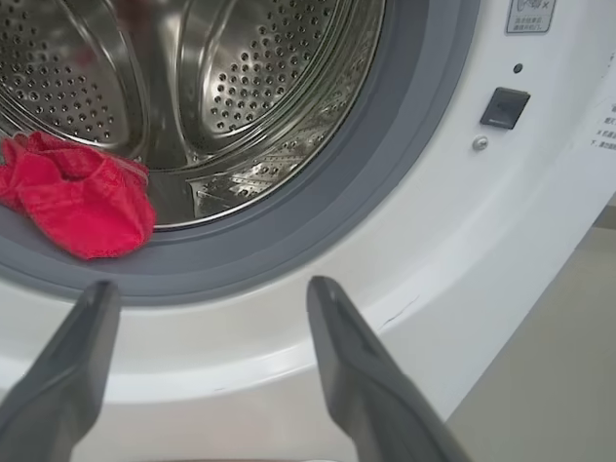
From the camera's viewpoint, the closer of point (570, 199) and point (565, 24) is point (565, 24).
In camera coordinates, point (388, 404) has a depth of 75 millimeters.
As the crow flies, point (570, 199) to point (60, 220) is 330 millimeters.
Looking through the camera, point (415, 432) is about 70 millimeters away.
